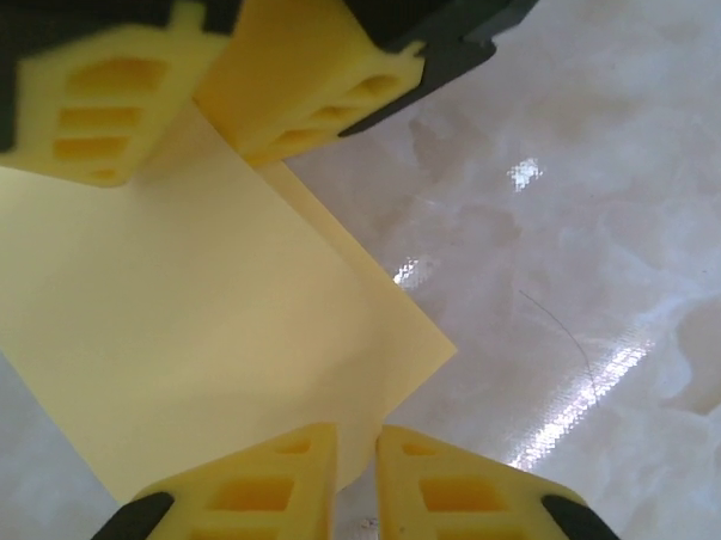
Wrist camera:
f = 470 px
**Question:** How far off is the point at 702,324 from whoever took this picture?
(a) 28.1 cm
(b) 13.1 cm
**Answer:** b

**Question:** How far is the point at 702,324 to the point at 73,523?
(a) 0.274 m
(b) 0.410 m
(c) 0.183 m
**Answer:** c

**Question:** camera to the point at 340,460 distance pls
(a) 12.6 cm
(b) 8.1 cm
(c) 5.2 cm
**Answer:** a

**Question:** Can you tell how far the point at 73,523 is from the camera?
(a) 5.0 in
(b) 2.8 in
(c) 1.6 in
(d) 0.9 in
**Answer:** a

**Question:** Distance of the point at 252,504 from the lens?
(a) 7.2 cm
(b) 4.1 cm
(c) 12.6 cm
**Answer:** a

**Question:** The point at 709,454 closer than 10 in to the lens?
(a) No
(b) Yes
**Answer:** b

